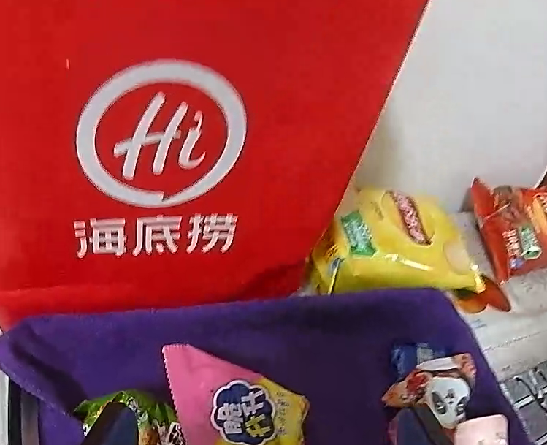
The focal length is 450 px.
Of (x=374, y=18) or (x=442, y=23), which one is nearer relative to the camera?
(x=374, y=18)

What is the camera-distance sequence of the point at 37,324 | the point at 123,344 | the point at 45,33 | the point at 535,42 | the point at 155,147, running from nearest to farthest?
1. the point at 45,33
2. the point at 155,147
3. the point at 37,324
4. the point at 123,344
5. the point at 535,42

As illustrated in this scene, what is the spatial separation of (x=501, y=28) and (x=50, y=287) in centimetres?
46.5

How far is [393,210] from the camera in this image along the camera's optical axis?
0.405 metres

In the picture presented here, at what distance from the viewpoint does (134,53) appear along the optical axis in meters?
0.177

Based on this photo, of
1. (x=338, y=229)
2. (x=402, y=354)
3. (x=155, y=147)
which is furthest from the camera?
(x=338, y=229)

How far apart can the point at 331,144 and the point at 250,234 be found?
2.98 inches

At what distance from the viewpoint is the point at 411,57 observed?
38.6 cm

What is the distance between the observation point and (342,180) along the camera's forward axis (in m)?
0.266

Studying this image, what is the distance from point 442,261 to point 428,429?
32.5 cm

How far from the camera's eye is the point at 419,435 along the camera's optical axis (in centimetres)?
9.2

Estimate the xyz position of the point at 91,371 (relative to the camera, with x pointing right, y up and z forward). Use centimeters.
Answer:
(-11.7, -9.3, 26.0)

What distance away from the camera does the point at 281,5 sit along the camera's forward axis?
18.0cm

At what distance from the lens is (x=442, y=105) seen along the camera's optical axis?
438 millimetres

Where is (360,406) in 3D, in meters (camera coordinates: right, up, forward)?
(0.062, -0.128, 0.292)

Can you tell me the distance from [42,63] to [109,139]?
0.052 m

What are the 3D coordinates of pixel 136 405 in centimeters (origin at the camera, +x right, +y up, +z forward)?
(-6.9, -9.0, 20.3)

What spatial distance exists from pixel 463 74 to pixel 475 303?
0.771ft

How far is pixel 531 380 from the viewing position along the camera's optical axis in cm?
34.2

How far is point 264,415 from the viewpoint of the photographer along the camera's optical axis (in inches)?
8.36

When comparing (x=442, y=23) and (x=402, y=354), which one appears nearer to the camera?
(x=402, y=354)

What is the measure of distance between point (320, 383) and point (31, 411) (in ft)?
0.641

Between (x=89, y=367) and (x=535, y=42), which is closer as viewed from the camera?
(x=89, y=367)
